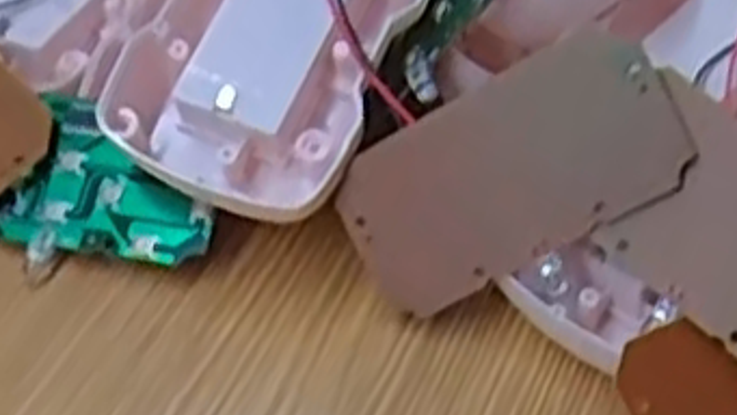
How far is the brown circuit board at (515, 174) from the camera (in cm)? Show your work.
Opposite edges: (357, 251), (668, 91)
Actual span ~ 7.4 cm
Span in pixels = sqrt((668 - 357)**2 + (251 - 91)**2) = 350 px
Focal length ~ 1230 px
Distance from the camera = focal length * actual span / span in pixels = 1230 * 7.4 / 350 = 26.0 cm
